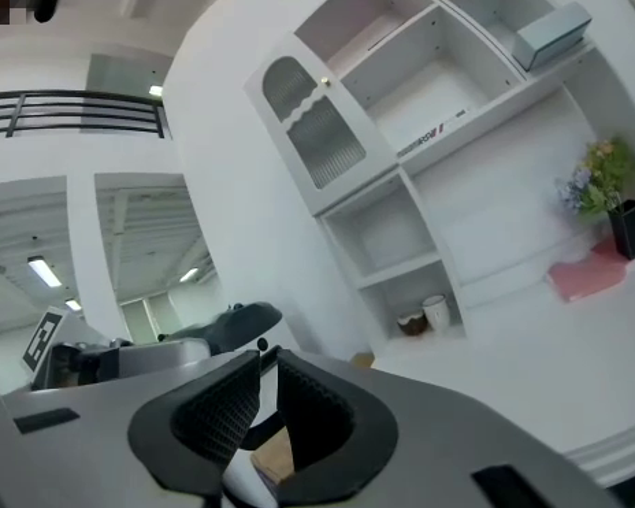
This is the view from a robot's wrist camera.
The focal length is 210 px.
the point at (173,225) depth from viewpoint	102.8 inches.
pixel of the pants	No pants in this image.
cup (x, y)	(435,311)
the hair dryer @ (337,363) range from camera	Hair dryer not visible.
